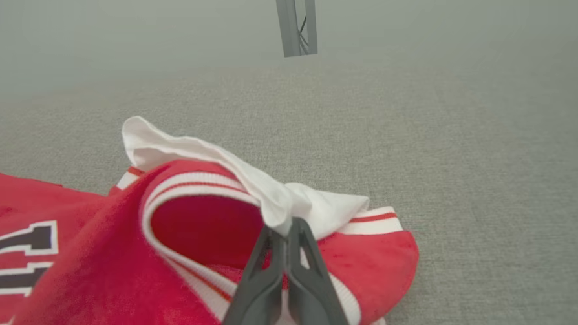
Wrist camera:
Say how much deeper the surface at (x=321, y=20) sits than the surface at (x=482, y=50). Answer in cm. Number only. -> 31.9
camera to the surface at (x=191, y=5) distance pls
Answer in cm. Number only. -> 63.6
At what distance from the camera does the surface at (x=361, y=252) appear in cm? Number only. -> 12.5
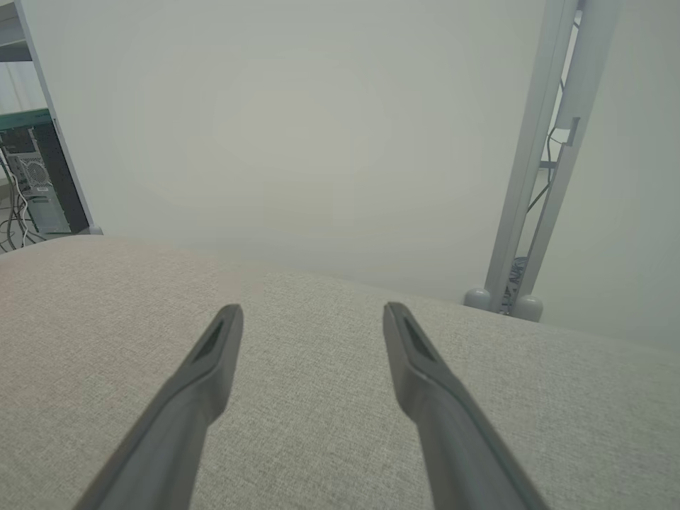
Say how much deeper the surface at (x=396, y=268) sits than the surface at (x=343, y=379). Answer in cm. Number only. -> 41.3
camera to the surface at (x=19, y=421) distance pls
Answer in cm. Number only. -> 18.4
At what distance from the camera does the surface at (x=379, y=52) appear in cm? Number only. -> 51.8
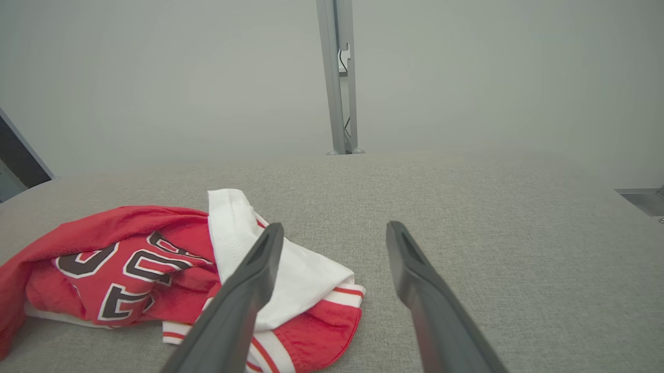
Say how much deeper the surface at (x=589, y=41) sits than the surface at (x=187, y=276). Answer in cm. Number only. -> 33.1
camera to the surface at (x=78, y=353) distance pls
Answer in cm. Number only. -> 19.7
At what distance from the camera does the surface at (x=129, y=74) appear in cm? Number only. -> 64.3
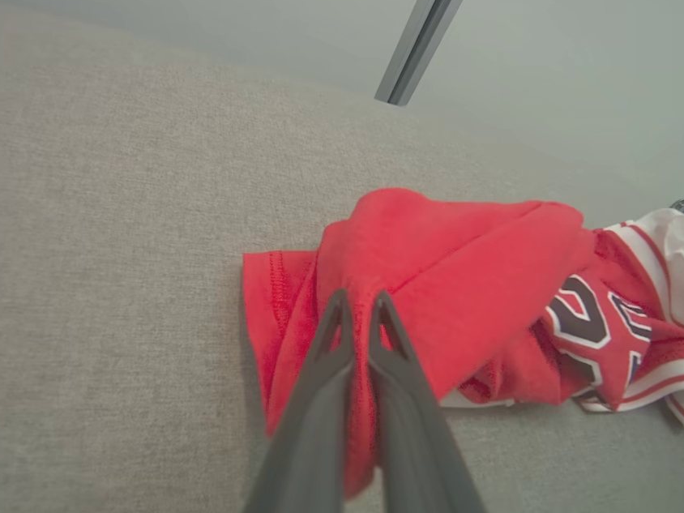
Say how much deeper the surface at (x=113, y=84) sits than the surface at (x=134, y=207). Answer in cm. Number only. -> 6.2
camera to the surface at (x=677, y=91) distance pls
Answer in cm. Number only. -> 80.0
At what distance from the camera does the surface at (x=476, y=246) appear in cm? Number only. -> 15.5
